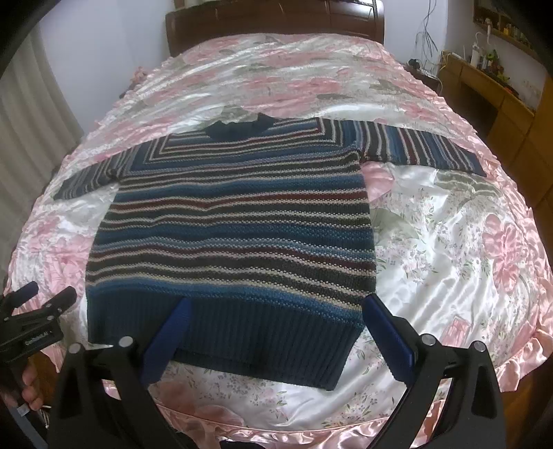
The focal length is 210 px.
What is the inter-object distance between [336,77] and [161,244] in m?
0.873

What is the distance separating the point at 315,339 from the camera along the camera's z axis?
0.225 metres

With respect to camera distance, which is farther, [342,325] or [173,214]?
[173,214]

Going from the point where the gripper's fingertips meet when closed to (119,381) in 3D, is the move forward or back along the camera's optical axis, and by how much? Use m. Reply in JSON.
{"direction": "back", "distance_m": 0.086}

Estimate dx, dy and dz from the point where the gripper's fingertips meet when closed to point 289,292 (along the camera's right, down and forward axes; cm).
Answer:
(1.8, 3.3, 12.5)

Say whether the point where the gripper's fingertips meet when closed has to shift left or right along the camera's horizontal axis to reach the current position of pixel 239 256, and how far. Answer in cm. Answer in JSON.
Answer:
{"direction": "left", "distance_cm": 4.9}

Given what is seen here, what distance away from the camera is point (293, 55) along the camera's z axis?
83.4 cm

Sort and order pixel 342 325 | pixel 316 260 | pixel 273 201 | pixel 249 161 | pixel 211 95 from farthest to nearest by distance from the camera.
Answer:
pixel 211 95 → pixel 249 161 → pixel 273 201 → pixel 316 260 → pixel 342 325

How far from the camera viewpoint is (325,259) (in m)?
0.271

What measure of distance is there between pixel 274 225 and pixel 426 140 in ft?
1.454

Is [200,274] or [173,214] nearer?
[200,274]

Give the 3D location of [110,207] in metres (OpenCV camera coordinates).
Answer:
(-0.354, -0.063, 0.358)

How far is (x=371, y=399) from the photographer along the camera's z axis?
0.179 meters

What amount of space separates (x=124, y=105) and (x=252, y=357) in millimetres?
1208

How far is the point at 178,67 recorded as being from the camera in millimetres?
890

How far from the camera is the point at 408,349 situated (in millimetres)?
62

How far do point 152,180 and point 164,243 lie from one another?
188mm

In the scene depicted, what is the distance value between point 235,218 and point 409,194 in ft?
0.983

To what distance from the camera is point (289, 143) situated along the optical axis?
43.1 centimetres

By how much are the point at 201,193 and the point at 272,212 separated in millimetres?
150

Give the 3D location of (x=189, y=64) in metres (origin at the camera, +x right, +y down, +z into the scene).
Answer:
(-0.513, -1.042, 0.895)

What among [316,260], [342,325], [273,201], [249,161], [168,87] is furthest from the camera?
[168,87]

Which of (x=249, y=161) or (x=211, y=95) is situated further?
(x=211, y=95)

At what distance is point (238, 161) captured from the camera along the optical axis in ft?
1.381

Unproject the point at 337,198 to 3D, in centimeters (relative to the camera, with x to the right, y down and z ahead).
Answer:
(9.9, -6.0, 32.0)

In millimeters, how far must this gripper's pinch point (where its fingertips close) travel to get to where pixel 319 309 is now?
133

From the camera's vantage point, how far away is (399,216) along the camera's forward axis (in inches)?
11.52
